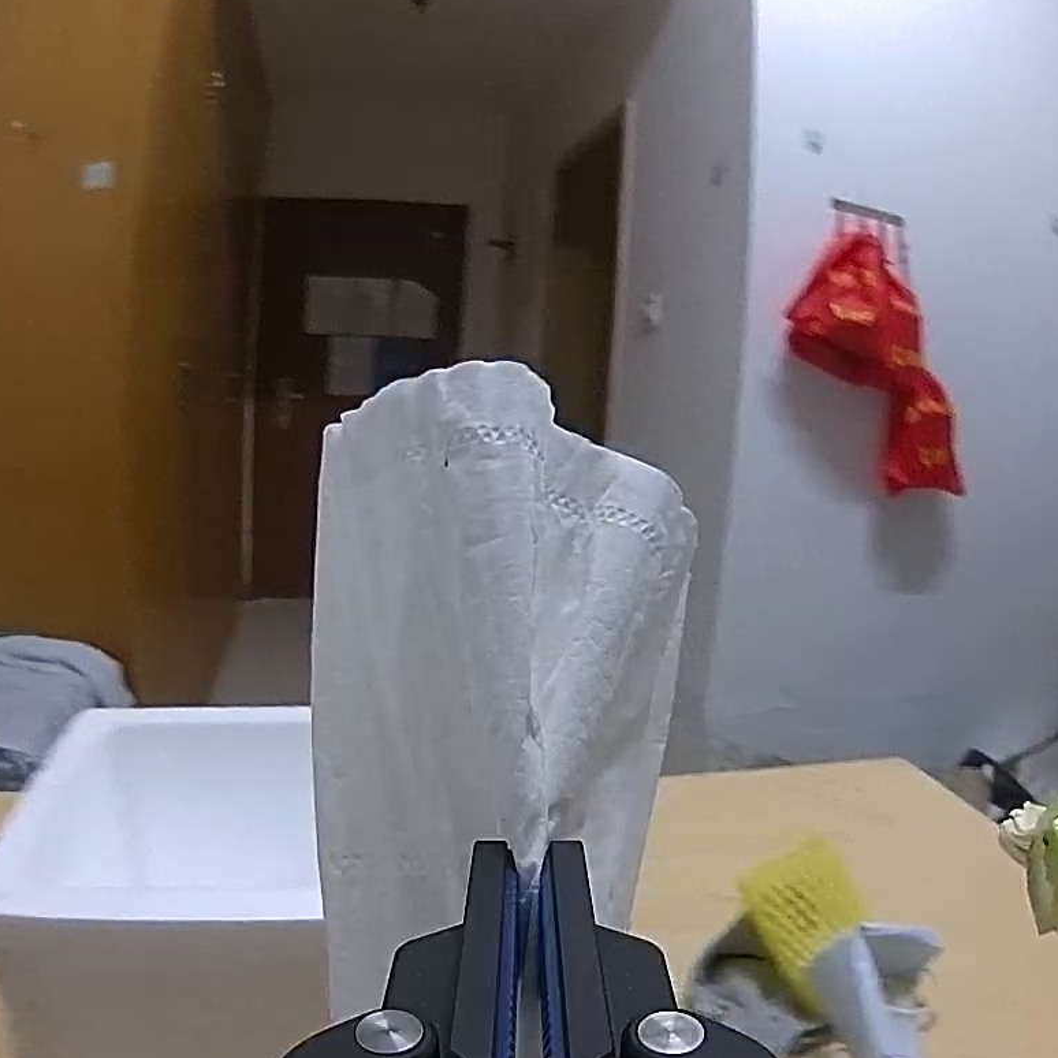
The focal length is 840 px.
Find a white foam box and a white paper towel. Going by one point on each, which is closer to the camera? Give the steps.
White foam box: pixel (141, 902), depth ≈ 24.1 cm
White paper towel: pixel (505, 569), depth ≈ 12.6 cm
Compare the depths: 12.6 < 24.1
Closer: white paper towel
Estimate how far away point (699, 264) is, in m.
1.84
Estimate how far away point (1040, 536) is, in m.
1.99
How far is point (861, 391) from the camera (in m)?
1.75
